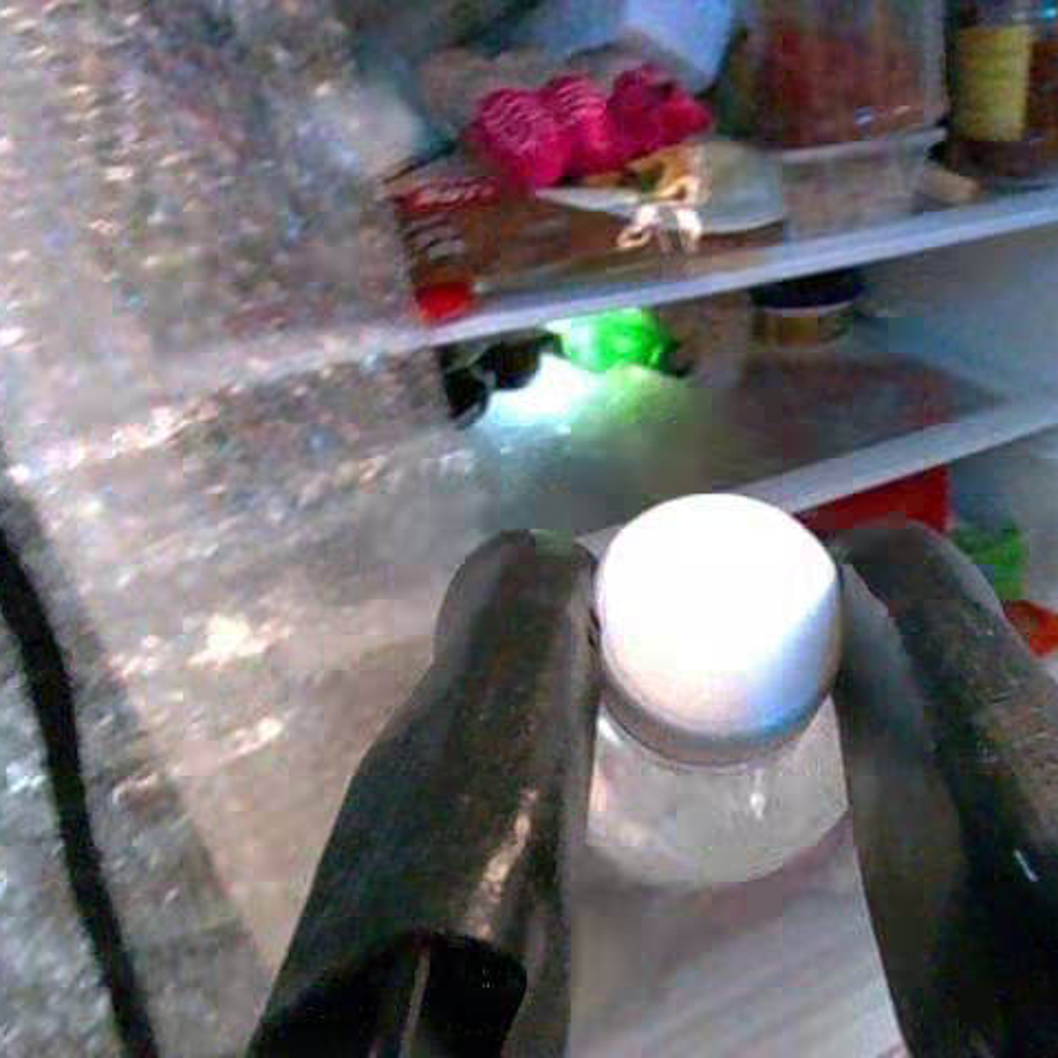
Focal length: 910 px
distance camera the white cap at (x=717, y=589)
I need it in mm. Roughly 90mm.
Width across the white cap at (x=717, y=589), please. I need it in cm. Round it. The white cap at (x=717, y=589): about 2cm.
